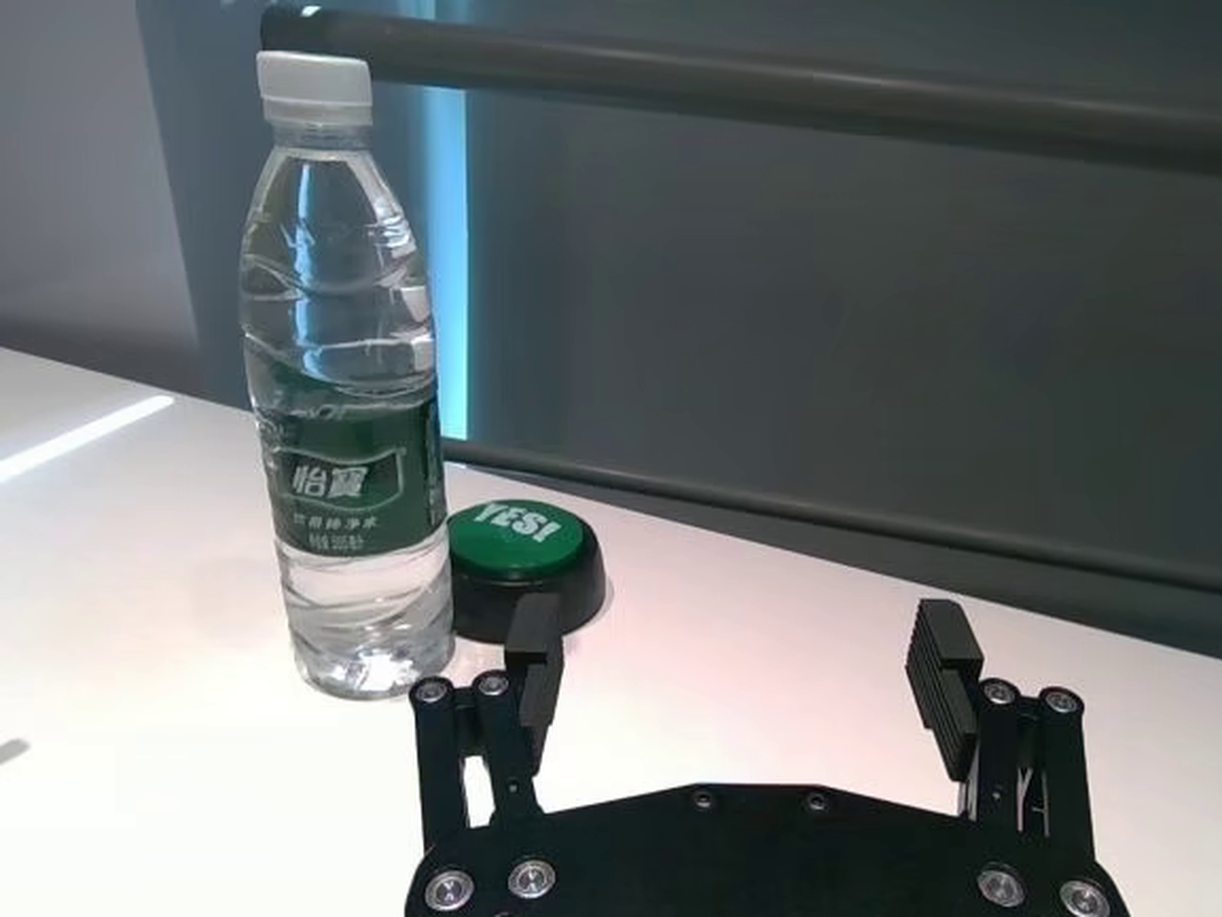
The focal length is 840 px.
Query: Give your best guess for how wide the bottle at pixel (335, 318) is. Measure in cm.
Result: I'd put it at 5.9 centimetres.
